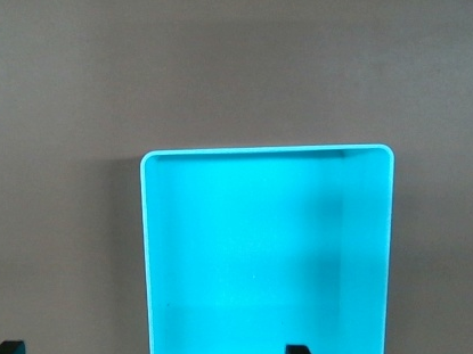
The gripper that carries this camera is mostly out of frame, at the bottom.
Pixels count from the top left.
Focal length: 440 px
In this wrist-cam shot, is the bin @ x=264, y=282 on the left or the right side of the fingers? right
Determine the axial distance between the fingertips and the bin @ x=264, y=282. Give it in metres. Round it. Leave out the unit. 0.37
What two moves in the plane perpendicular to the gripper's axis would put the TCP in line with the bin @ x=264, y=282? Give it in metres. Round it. right: 0.11, down: 0.09
